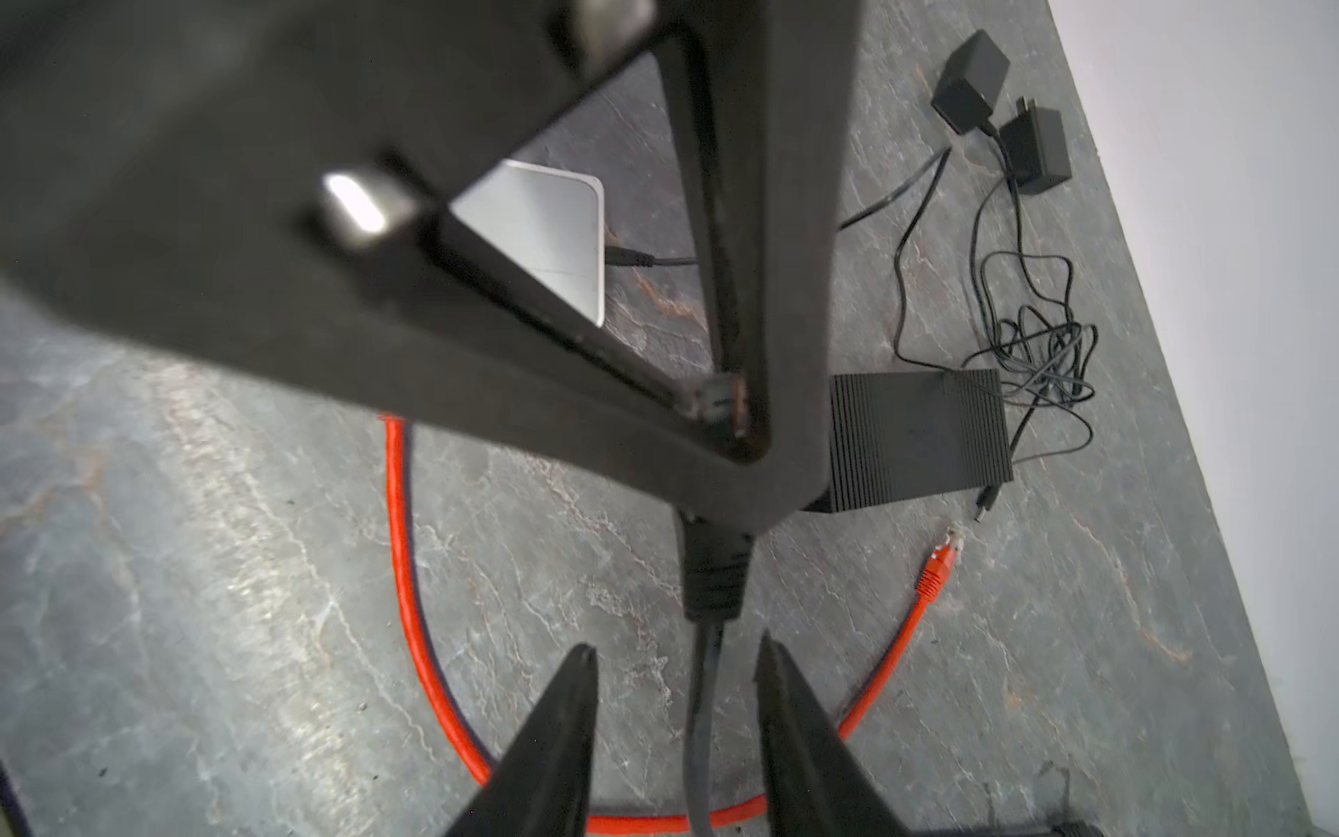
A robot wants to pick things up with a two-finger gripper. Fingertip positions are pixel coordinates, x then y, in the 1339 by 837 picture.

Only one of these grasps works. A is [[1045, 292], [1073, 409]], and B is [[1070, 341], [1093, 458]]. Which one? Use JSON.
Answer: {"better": "A", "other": "slips"}

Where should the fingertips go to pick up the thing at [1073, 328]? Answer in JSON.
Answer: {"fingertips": [[1045, 287], [1060, 412]]}

